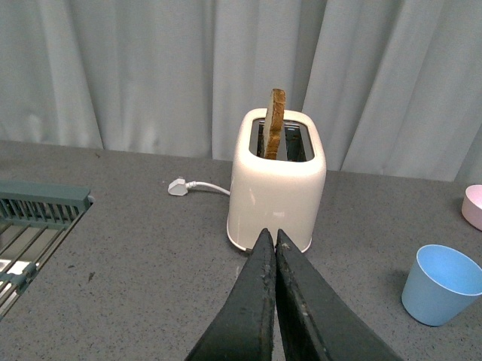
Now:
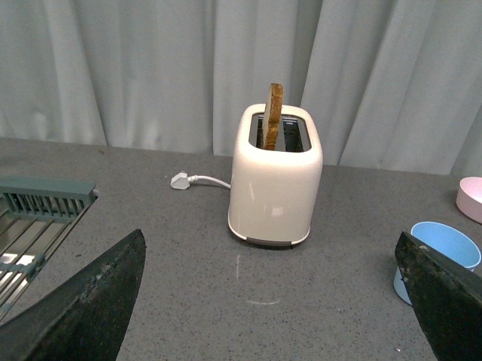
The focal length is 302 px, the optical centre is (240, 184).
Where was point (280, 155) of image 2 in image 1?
[282, 164]
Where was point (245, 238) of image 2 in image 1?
[244, 248]
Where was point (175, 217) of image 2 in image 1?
[172, 225]
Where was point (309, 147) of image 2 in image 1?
[312, 156]
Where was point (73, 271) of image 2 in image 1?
[65, 283]
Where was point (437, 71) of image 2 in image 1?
[444, 76]
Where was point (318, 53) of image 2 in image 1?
[321, 56]
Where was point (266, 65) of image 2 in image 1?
[268, 67]
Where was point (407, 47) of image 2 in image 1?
[413, 51]
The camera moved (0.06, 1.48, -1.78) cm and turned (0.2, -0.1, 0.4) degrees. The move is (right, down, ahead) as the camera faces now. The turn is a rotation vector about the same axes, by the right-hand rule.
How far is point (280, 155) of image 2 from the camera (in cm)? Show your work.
In image 1: (282, 164)
Lens distortion: small
With the camera's turn undone = (282, 164) rotated by (-0.2, 0.1, -0.4) degrees = (282, 165)
Disparity in y = 165 - 155 = 10 px
Pixels from centre = 165 - 184 = -19 px
Depth = (focal length * move down - pixels from centre * move ahead) / disparity = (302 * 1.48 - (-19) * (-1.78)) / 10 = (446.96 - 33.82) / 10 = 413.14 / 10 = 41.3 cm
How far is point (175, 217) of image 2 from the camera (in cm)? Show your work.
In image 1: (172, 225)
Lens distortion: small
With the camera's turn undone = (172, 225) rotated by (-0.2, 0.1, -0.4) degrees = (173, 227)
Disparity in y = 227 - 217 = 10 px
Pixels from centre = 227 - 184 = 43 px
Depth = (focal length * move down - pixels from centre * move ahead) / disparity = (302 * 1.48 - 43 * (-1.78)) / 10 = (446.96 - (-76.54)) / 10 = 523.5 / 10 = 52.4 cm
